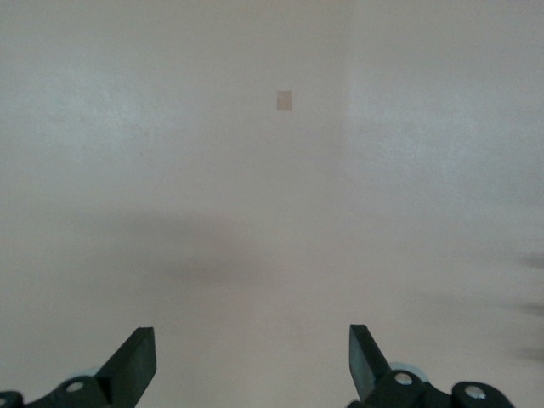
How much distance separates the camera from the spot at 515,323 in meters? No need to be exact.
=> 0.53
How much distance separates the camera from the spot at 64,281 in meters? No need to be exact.
=> 0.58
How much distance separates the camera from the spot at 422,76 in meters? No need to be exact.
=> 0.50
How much distance separates the camera from the spot at 372,314 in meters? No need to be exact.
=> 0.54
